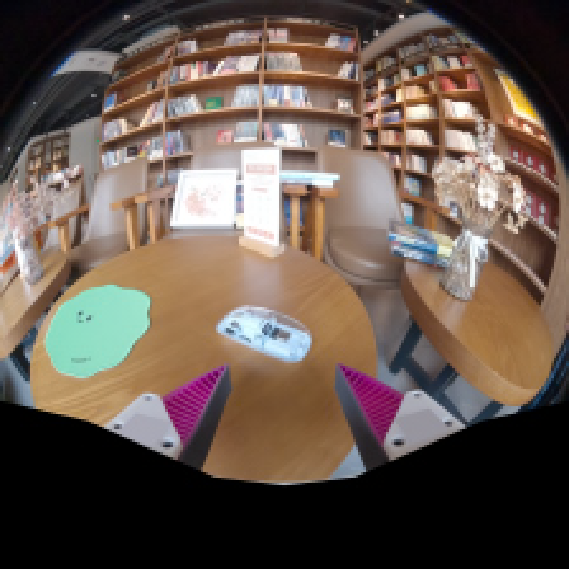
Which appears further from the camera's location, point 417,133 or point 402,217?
point 417,133

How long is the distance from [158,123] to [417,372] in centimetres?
253.1

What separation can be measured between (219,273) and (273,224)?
144 mm

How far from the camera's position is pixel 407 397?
9.2 cm

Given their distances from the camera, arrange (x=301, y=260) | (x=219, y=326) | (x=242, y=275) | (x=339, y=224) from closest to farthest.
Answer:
1. (x=219, y=326)
2. (x=242, y=275)
3. (x=301, y=260)
4. (x=339, y=224)

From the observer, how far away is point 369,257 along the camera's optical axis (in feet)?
2.34

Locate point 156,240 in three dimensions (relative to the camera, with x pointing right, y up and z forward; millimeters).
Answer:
(-557, 189, 836)

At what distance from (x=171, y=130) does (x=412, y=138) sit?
9.034 ft

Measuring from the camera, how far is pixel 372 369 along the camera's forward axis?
0.744 ft

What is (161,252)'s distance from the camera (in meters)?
0.47

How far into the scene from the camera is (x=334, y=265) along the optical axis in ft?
2.62

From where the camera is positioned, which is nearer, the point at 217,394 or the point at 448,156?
the point at 217,394

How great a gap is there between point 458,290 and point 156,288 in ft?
1.88

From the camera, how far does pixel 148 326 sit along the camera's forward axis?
0.863ft

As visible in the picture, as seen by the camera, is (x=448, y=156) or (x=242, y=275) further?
(x=448, y=156)

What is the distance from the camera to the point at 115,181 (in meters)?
0.88

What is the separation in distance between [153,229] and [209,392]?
0.92m

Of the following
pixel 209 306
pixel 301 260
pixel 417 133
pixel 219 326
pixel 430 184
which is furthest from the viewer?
pixel 430 184

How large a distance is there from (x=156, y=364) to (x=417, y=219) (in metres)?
3.07

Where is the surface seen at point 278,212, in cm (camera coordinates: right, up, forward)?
(-1.3, 13.8, 41.6)

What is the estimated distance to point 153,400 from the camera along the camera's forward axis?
0.290 ft

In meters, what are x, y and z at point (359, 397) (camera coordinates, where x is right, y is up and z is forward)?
(0.041, -0.062, 0.105)

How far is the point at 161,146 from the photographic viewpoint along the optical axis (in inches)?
59.82
